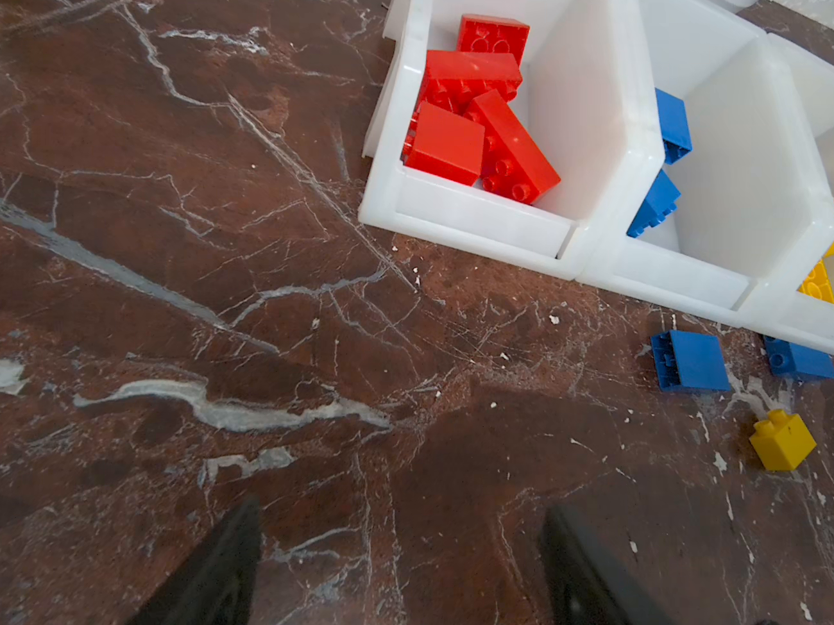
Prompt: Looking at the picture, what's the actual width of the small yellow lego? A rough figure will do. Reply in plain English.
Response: I'd say 4 cm.

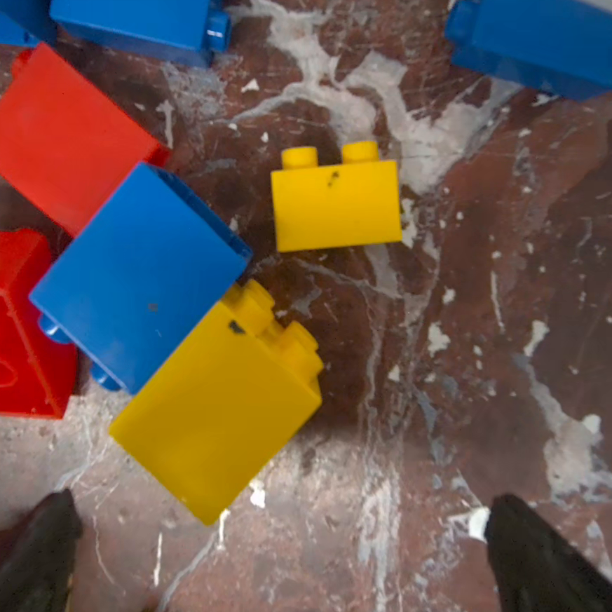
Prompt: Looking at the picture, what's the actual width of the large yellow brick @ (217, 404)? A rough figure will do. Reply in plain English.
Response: I'd say 3 cm.

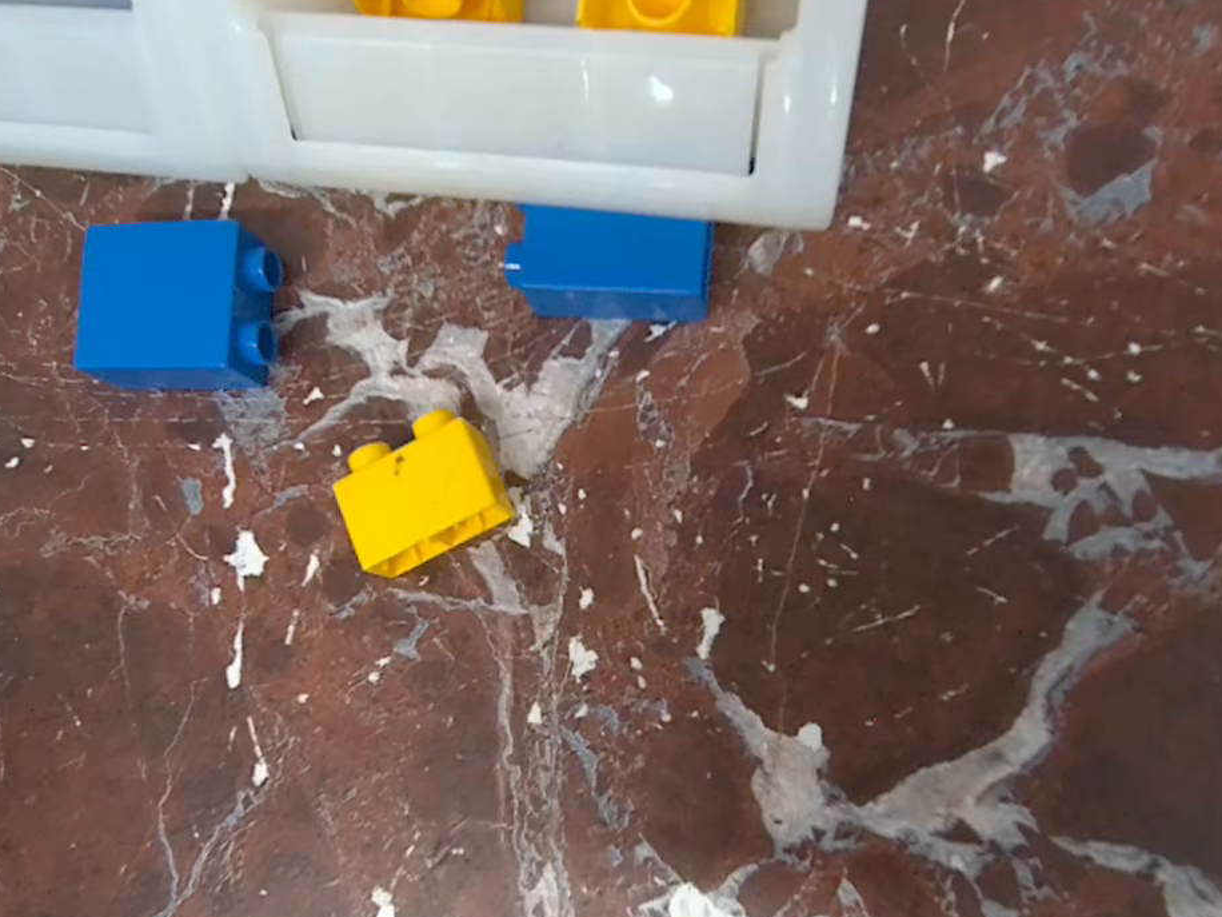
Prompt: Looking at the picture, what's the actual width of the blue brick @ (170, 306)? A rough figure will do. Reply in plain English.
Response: I'd say 4 cm.

